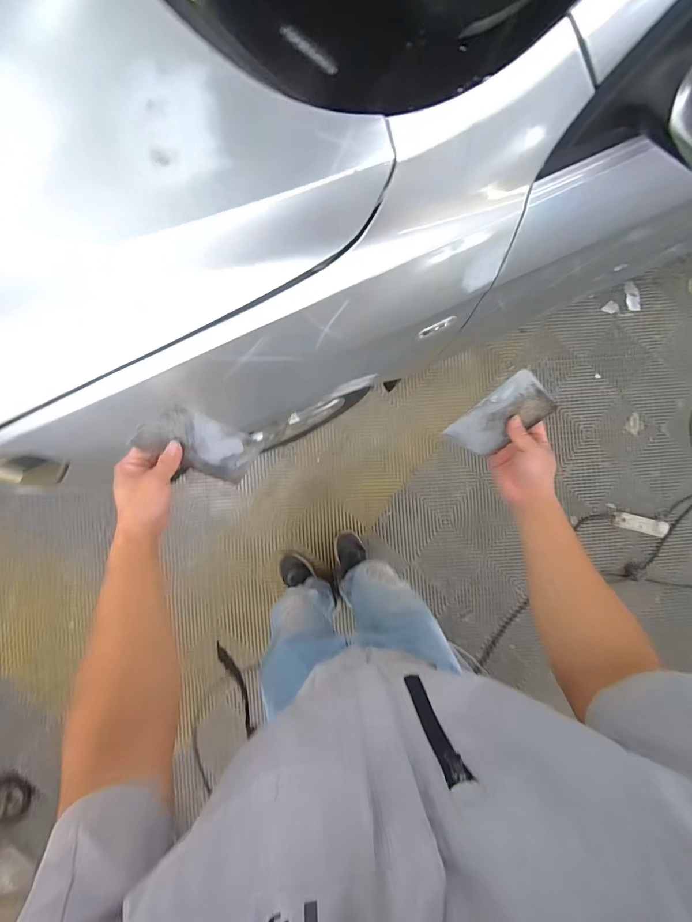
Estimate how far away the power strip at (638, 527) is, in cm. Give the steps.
Opposite edges: (613, 519), (668, 531)
Physical span ≈ 22.0 cm
Span in the image = √((668 − 613)² + (531 − 519)²) = 56 px
Focal length ≈ 360 px
Distance = focal length × physical span / span in the image = 360 × 22.0 / 56 = 141.4 cm
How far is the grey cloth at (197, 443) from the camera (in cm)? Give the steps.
Opposite edges: (141, 425), (244, 475)
Physical span ≈ 13.8 cm
Span in the image = √((244 − 141)² + (475 − 425)²) = 114 px
Distance = focal length × physical span / span in the image = 360 × 13.8 / 114 = 43.6 cm
